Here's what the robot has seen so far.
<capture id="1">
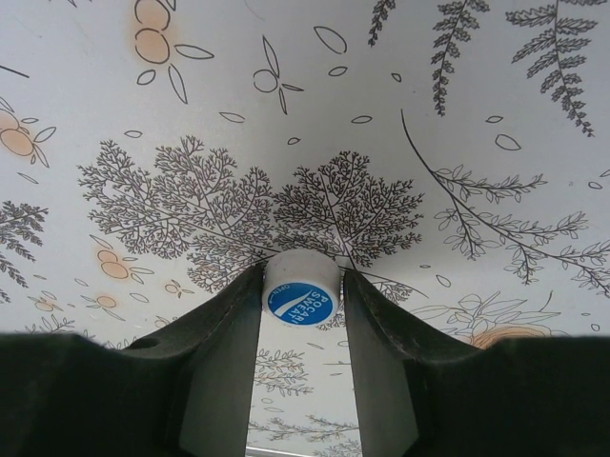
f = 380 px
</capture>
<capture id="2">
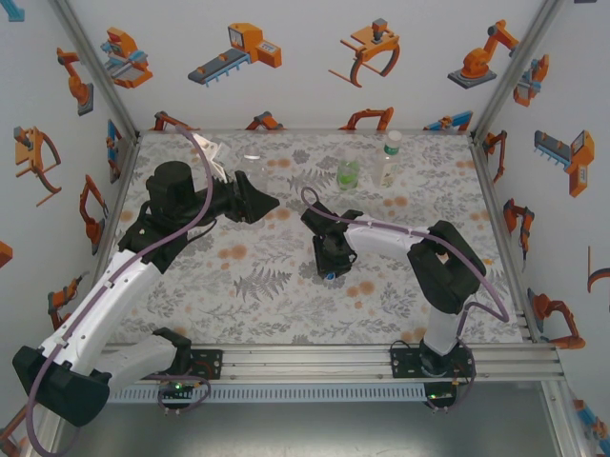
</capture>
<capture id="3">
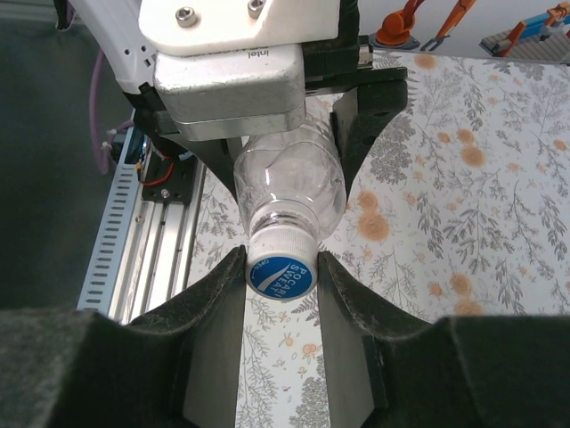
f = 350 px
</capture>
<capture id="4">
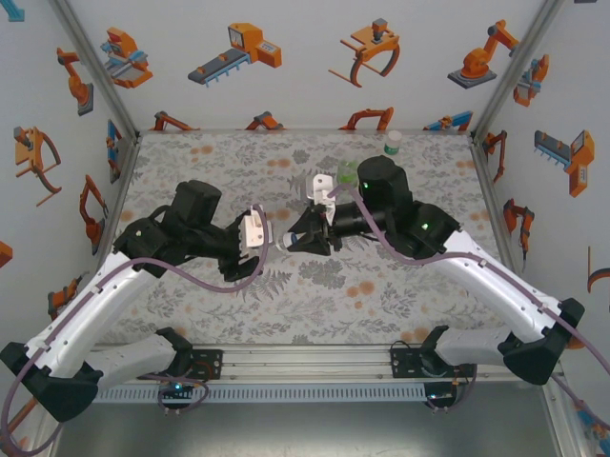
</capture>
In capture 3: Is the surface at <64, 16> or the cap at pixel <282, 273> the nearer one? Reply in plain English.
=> Should be the cap at pixel <282, 273>.
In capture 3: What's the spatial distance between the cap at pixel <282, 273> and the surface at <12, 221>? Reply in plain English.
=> Approximately 521 millimeters.
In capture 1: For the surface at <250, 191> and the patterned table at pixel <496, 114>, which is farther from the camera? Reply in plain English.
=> That would be the surface at <250, 191>.
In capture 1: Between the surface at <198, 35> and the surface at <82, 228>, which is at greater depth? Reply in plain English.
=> The surface at <82, 228> is further.
